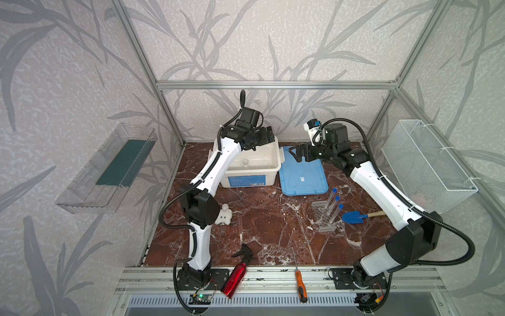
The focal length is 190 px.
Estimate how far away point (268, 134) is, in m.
0.78
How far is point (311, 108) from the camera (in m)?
1.10
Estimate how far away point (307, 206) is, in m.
0.96
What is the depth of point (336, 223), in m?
0.90
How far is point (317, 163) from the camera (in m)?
1.12
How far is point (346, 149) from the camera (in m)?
0.61
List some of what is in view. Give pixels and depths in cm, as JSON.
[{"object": "clear test tube rack", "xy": [321, 218], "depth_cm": 91.2}]
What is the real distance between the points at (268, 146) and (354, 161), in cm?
58.1
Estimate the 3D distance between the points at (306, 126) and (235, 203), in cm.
52.2
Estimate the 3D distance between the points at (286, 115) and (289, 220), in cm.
59.3
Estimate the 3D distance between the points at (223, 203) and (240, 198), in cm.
8.8
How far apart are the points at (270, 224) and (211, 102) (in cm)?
71.1
